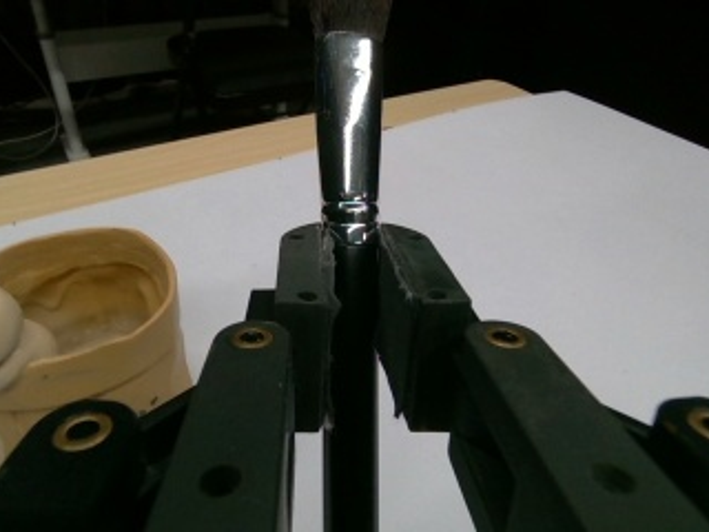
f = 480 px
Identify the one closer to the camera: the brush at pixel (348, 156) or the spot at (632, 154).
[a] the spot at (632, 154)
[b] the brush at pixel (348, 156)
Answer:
[b]
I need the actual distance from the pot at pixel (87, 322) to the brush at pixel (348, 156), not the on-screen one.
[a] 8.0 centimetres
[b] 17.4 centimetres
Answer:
[b]
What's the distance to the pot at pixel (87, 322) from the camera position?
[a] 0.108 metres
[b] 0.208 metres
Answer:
[b]
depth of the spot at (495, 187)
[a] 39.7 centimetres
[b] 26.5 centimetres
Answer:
[a]
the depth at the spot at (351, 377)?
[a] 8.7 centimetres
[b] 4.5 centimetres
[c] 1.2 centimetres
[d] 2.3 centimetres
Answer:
[a]
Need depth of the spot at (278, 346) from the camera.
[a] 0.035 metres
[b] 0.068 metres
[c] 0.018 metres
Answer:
[b]
